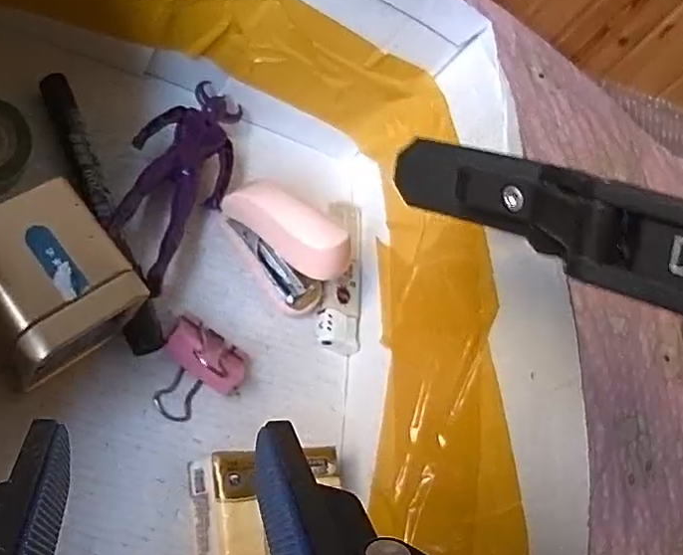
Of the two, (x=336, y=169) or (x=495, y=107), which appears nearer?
(x=495, y=107)

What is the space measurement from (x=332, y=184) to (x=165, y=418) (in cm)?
16.0

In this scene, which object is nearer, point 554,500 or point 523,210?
point 523,210

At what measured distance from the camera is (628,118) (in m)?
0.705

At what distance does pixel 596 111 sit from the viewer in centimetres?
63.7

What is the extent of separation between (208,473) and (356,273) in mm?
130

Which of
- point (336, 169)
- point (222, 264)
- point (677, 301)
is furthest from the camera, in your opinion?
point (336, 169)

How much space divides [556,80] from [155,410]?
1.794ft

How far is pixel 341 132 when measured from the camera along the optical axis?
324 mm

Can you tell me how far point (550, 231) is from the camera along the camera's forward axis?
0.406ft

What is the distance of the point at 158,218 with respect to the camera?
25.8 centimetres

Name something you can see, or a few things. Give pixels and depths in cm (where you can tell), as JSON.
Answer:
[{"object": "black marker", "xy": [88, 196]}, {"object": "gold case", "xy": [45, 281], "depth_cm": 16.7}, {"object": "pink stapler", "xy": [289, 245], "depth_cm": 25.2}, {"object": "pink binder clip", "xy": [205, 360], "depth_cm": 22.9}]

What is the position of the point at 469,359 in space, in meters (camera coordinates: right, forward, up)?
(0.048, 0.222, -0.029)

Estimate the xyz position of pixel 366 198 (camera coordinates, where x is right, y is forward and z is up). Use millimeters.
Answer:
(14, 323, 41)

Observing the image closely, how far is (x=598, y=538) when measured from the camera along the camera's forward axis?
34.9 cm

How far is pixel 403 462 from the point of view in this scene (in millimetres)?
230

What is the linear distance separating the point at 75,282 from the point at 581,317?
0.364m

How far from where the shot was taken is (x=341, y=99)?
30.5 cm
